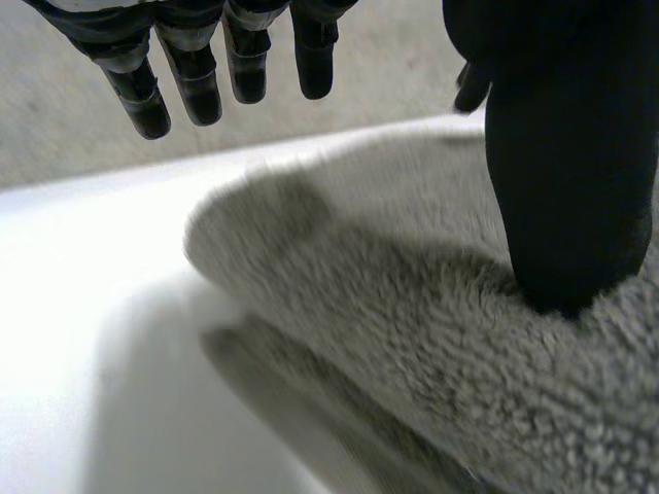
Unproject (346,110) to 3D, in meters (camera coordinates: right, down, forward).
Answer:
(0.028, -0.246, 0.709)

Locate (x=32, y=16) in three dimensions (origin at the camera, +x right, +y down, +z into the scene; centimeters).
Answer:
(-37.7, -29.6, 50.8)

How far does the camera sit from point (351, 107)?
71.1cm

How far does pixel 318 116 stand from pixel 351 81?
0.273 feet

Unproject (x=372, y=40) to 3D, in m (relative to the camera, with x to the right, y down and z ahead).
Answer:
(0.072, -0.364, 0.696)

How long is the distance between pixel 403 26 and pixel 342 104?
180mm

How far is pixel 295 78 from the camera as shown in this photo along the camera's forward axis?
0.658 metres

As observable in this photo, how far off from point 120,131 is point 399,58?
1.583 feet

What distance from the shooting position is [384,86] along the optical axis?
0.727m

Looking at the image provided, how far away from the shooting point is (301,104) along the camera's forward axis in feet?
2.216

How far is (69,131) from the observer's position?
0.559m

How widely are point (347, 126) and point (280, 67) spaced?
0.507 ft

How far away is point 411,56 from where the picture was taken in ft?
2.405

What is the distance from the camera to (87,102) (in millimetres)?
553

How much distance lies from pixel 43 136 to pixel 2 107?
0.052m

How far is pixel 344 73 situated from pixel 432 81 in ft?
0.616

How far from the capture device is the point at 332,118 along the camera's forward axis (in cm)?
71.3

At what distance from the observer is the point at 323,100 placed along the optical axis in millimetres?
691
